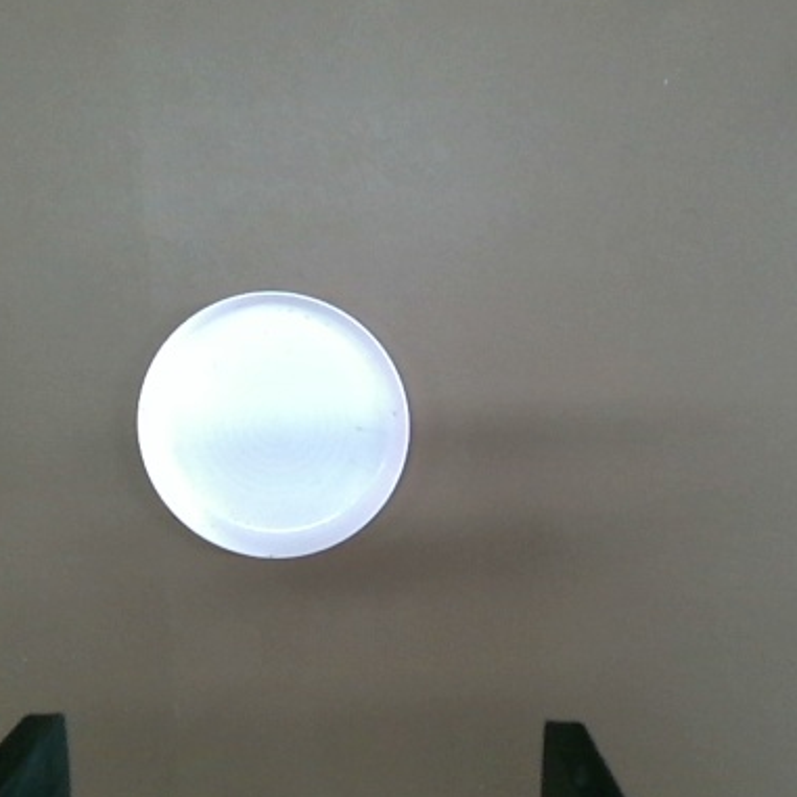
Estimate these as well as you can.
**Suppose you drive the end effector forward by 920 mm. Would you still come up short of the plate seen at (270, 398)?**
Nope

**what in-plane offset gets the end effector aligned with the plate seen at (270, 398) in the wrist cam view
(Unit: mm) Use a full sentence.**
In the wrist camera view, aligning the jaws with the plate seen at (270, 398) takes a move of 52 mm to the left and 45 mm up.

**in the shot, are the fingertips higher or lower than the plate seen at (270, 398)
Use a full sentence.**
The fingertips are lower in the shot.

